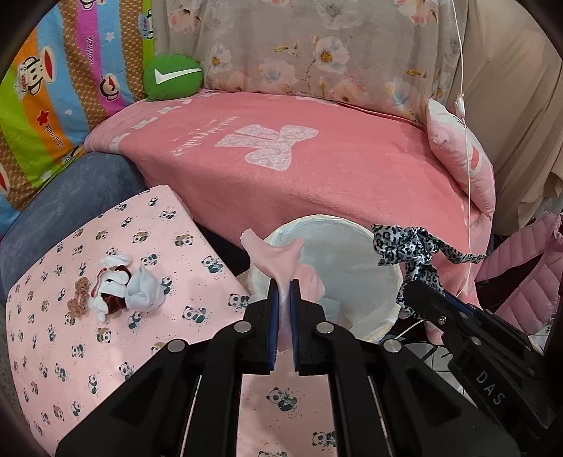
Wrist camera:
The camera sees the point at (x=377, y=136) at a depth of 0.614 m.
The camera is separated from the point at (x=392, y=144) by 0.587 m.
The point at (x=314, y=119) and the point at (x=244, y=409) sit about 0.773 m from each other.
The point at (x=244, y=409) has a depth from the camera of 0.190 m.
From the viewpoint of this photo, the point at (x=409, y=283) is 0.122 m away.
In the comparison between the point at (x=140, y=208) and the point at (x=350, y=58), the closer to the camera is the point at (x=140, y=208).
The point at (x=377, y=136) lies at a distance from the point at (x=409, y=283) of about 0.635 m.
